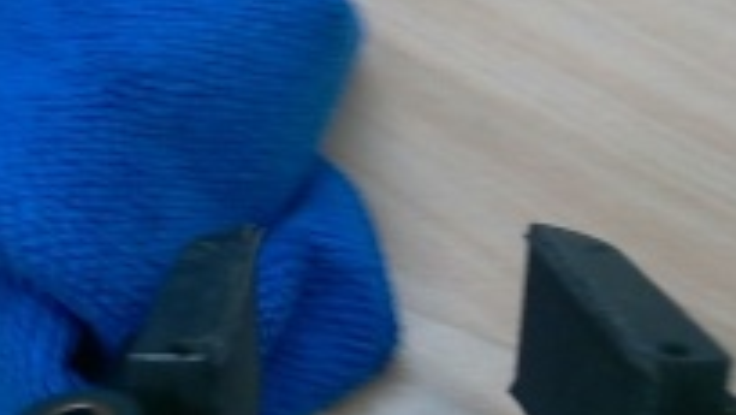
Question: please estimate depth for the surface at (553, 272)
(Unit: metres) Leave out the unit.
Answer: 0.09

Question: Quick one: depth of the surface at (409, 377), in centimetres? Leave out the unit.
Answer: 14

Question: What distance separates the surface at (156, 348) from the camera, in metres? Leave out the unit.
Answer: 0.07

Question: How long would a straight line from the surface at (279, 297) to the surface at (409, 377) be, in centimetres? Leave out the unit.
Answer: 3

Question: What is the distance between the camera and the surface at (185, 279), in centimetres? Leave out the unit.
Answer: 9

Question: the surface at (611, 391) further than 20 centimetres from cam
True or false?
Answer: False.

